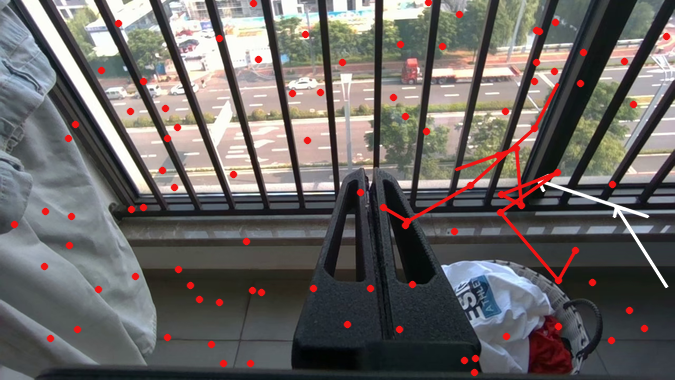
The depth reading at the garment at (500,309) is 79.8 cm.
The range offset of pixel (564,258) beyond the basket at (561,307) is 33.6 cm.
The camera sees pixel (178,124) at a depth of 101.5 cm.
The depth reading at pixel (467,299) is 83.8 cm.
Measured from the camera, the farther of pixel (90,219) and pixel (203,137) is pixel (203,137).
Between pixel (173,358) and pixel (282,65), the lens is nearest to pixel (282,65).
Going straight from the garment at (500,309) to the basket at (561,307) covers 23.2 cm.
